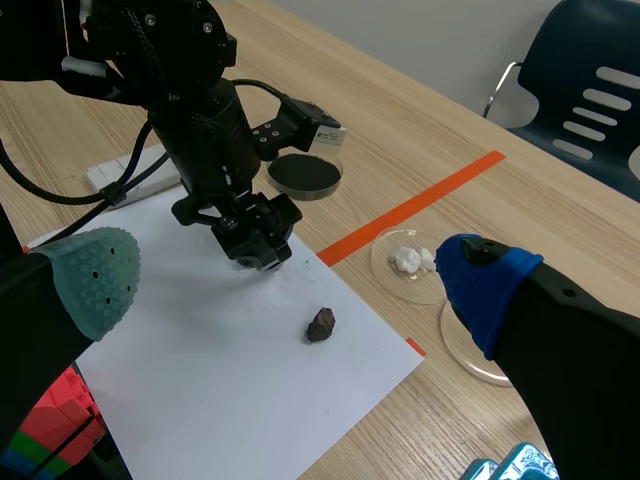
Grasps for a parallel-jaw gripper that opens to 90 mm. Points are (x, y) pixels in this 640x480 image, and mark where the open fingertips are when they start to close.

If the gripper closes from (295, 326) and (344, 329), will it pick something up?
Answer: Yes

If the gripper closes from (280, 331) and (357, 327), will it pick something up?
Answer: Yes

